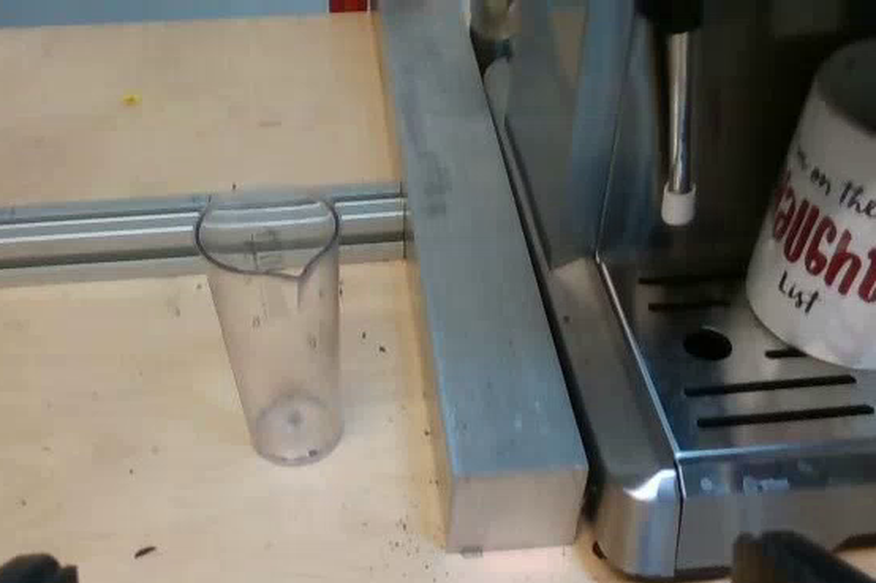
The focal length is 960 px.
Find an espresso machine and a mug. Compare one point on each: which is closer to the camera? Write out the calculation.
Espresso machine: at (607, 190), depth ≈ 39.4 cm
Mug: at (821, 221), depth ≈ 33.5 cm
Depths: 33.5 < 39.4
Closer to the camera: mug
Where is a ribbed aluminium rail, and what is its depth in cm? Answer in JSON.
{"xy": [70, 237], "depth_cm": 48.1}
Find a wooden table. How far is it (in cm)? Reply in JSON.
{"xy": [101, 458], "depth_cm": 41.3}
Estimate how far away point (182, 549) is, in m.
0.38
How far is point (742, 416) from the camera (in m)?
0.35
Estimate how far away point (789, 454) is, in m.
0.34
